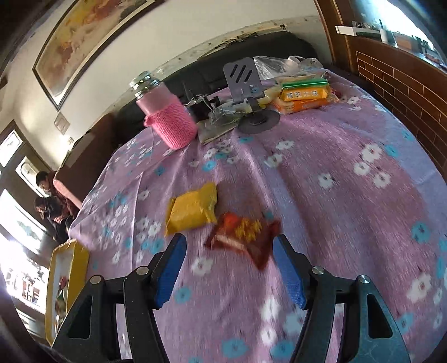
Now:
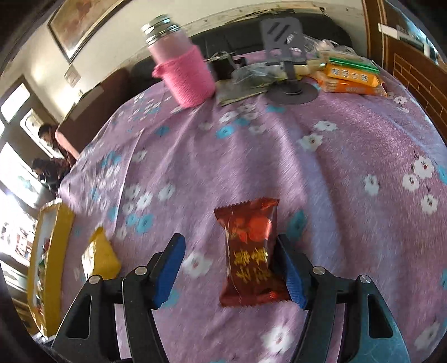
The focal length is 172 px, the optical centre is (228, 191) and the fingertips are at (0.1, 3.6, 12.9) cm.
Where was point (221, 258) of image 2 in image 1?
[219, 257]
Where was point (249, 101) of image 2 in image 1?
[225, 137]
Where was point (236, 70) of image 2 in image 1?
[211, 111]
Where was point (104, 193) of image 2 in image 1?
[116, 229]
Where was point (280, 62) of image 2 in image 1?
[243, 99]
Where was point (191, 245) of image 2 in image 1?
[196, 252]
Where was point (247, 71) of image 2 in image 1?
[220, 111]
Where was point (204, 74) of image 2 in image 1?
[186, 119]
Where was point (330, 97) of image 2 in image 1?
[289, 118]
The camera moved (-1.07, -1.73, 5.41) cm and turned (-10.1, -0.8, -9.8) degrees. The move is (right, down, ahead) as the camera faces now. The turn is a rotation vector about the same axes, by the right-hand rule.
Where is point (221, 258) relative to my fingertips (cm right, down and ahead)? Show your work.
In image 1: (219, 257)
Lens distortion: small
Without the rotation = (219, 257) rotated by (10.1, 0.8, 9.8) degrees = (214, 222)
Parallax in y = 222 - 258 = -36 px
Pixels from centre = 222 - 191 = 31 px
Depth = (focal length * move down - pixels from centre * move ahead) / parallax = (172 * (-1.73) - 31 * 5.41) / (-36) = (-297.56 - 167.71) / (-36) = -465.27 / (-36) = 12.9 cm
Right of the camera ≈ -0.6 cm
Down from the camera ≈ 5.2 cm
Offset = (right, down, depth) - fingertips = (-0.6, 5.2, 12.9) - (0.1, 3.6, 12.9) = (-0.7, 1.6, 0.0) cm
Between the fingers? maybe
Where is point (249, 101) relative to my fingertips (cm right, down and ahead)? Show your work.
In image 1: (225, 137)
Lens distortion: too large to triangulate
Depth by eye ≈ 23.0 cm
Right of the camera ≈ 3.2 cm
Down from the camera ≈ -13.5 cm
Offset = (right, down, depth) - fingertips = (3.2, -13.5, 23.0) - (0.1, 3.6, 12.9) = (3.1, -17.1, 10.1) cm
Between the fingers? no
